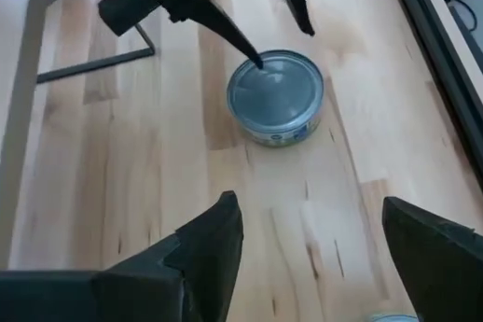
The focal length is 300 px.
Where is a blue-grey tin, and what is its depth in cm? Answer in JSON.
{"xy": [275, 93], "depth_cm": 25.3}
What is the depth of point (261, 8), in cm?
35.1
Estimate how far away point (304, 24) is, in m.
0.235
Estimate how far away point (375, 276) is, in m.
0.229
